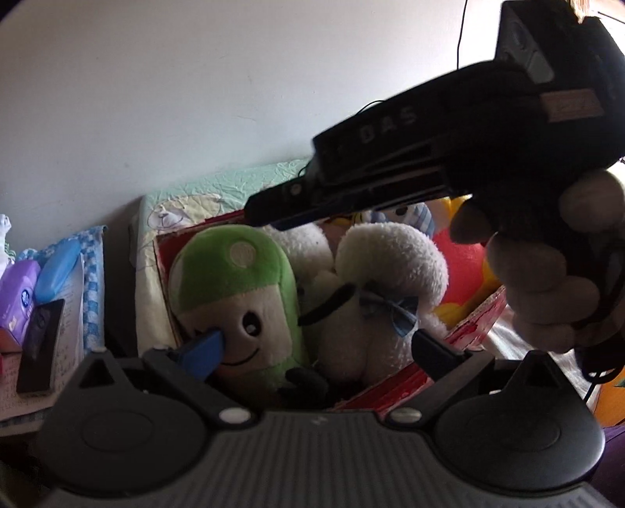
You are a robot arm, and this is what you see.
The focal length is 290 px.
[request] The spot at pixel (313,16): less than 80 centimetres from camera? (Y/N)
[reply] Y.
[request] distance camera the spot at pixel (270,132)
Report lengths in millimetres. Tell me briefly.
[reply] The spot at pixel (270,132) sits 646 millimetres from the camera.
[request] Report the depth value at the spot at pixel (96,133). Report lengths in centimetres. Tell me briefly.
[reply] The spot at pixel (96,133) lies at roughly 42.5 centimetres from the camera.
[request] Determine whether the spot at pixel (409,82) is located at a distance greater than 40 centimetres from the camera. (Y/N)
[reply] Y.
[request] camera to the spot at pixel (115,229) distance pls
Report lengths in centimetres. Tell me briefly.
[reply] The estimated depth of the spot at pixel (115,229) from the camera is 56.7 centimetres.
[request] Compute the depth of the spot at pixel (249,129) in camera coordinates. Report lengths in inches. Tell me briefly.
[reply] The camera is separated from the spot at pixel (249,129) by 24.2 inches.
